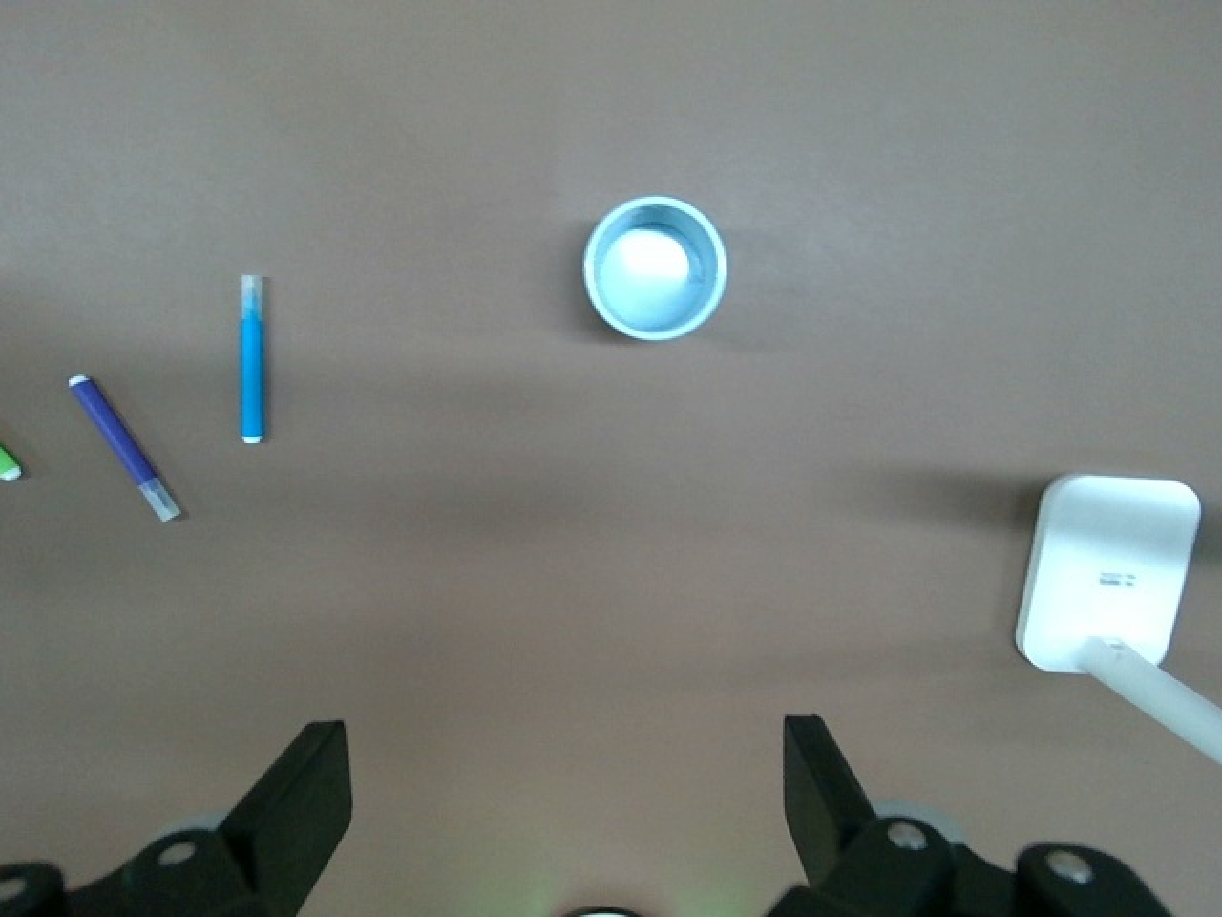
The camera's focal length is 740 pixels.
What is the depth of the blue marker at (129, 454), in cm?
57.0
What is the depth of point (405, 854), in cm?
68.4
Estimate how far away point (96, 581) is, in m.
0.628
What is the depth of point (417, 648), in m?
0.637
